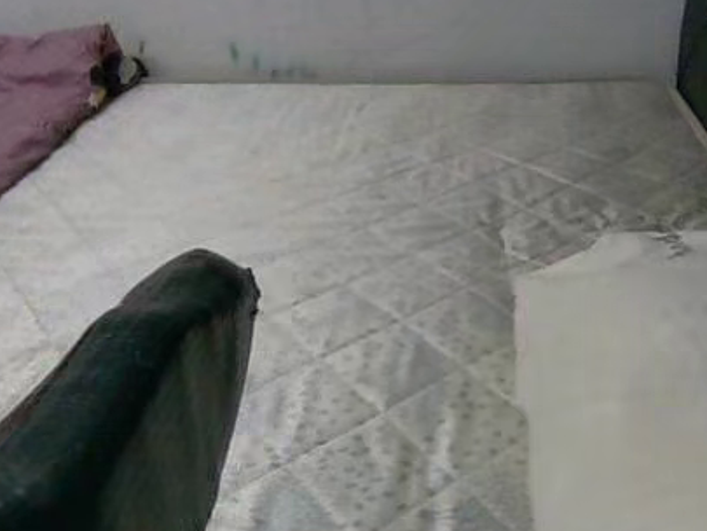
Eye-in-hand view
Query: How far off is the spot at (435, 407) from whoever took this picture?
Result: 24.8 inches
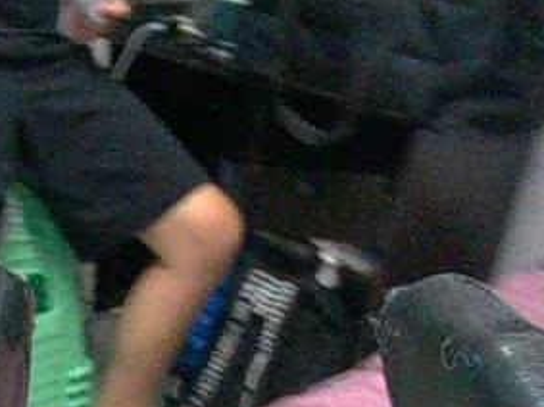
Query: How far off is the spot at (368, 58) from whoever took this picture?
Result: 42.4 inches
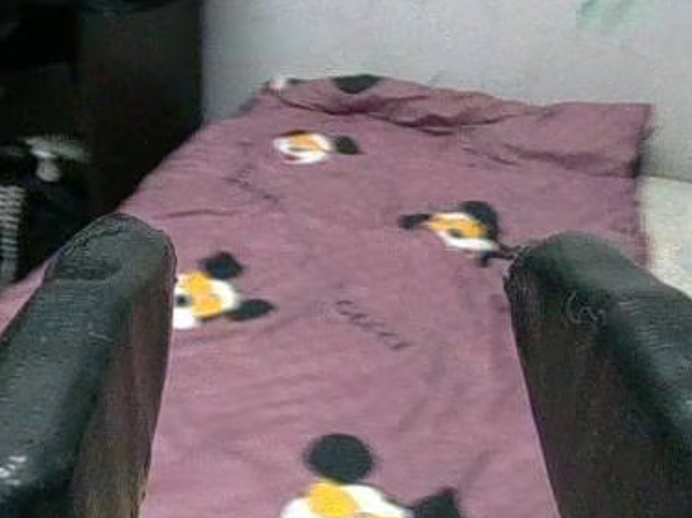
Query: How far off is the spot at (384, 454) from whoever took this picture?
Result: 24.5 inches
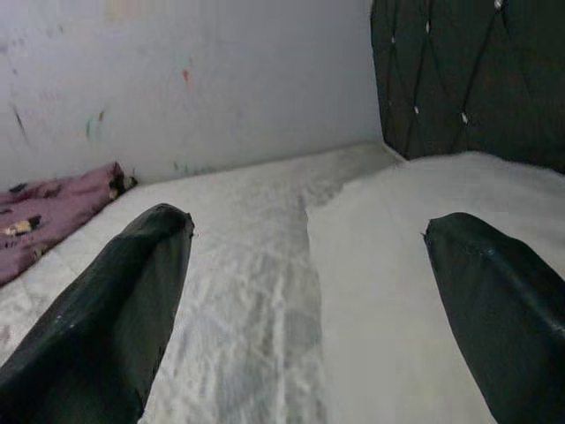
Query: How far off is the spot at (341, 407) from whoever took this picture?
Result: 10.7 inches
